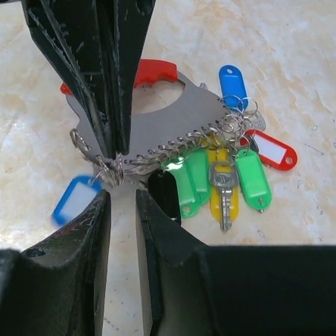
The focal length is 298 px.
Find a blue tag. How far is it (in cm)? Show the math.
Pixel: (72, 202)
Edge pixels: (54, 221), (92, 177)
Apparent span = sqrt((92 - 54)**2 + (221 - 177)**2) = 58 px
Actual span ~ 4.0 cm
Depth = focal length * actual span / apparent span = 298 * 4.0 / 58 = 20.6 cm
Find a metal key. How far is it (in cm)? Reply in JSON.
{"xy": [223, 185], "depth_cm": 22.8}
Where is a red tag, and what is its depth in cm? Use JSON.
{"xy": [272, 155], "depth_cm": 24.5}
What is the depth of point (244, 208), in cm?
23.1
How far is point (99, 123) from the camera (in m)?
0.137
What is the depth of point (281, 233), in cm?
22.8
